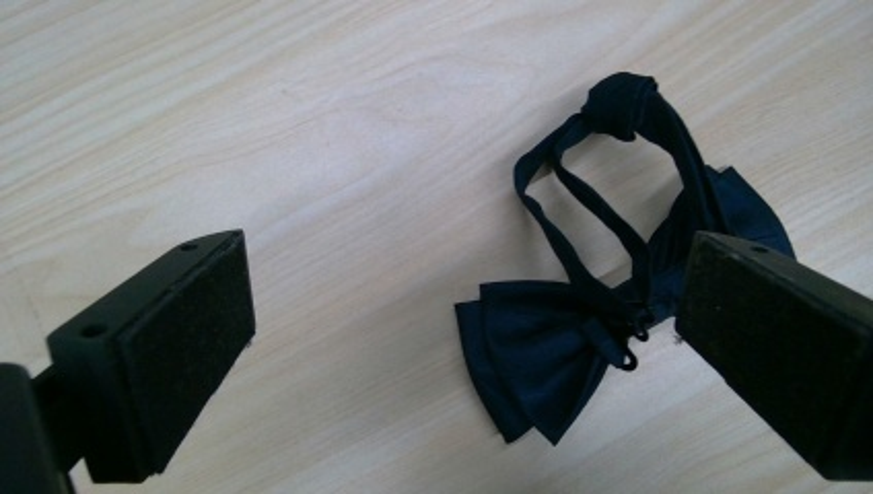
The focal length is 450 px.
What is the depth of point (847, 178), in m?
0.159
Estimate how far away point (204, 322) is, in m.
0.078
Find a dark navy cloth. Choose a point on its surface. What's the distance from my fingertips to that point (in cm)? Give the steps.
Where the fingertips would meet: pixel (476, 255), depth ≈ 11.2 cm
Dark navy cloth: pixel (546, 330), depth ≈ 14.9 cm
Ahead = object depth − fingertip depth = 14.9 − 11.2 = 3.7 cm
Right of the fingertips ≈ 2.7 cm
Down from the fingertips ≈ 2.6 cm
Total distance = √(ahead² + right² + down²) = √(3.7² + 2.7² + 2.6²) = 5.3 cm
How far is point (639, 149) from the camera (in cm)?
16.3
